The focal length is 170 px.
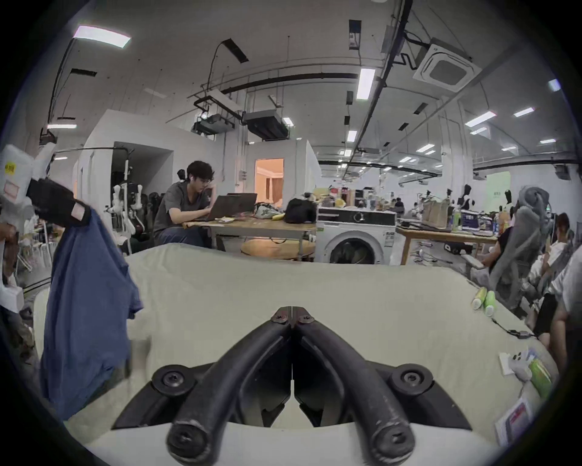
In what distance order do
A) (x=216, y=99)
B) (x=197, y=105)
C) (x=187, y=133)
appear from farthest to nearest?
(x=187, y=133) → (x=197, y=105) → (x=216, y=99)

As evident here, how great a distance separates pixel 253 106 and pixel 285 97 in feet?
4.122

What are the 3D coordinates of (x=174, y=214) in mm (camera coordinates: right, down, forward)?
(-885, -146, 1114)

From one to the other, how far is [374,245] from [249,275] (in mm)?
895

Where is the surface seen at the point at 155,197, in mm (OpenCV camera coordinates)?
(-3599, -958, 3617)

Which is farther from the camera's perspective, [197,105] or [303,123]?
[303,123]

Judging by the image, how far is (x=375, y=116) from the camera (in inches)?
230.51

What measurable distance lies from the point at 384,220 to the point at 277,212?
0.802m

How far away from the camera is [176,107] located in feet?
13.187

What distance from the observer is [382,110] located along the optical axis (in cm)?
536.9

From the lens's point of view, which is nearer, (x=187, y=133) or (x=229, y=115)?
(x=187, y=133)

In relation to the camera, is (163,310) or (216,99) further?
(216,99)

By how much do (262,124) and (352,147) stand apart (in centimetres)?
430.7

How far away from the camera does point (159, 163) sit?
388.2 cm

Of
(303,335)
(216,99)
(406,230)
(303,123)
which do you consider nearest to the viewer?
(303,335)

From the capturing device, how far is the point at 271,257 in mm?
1385

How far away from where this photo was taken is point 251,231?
3.621 ft

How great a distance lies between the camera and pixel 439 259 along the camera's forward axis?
91.58 inches

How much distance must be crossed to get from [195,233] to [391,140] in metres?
8.549

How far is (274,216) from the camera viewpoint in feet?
4.202

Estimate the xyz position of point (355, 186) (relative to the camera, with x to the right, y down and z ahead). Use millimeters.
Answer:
(2873, -2063, 7128)

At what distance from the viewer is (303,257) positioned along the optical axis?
134.3 centimetres

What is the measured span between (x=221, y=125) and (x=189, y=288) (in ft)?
19.380
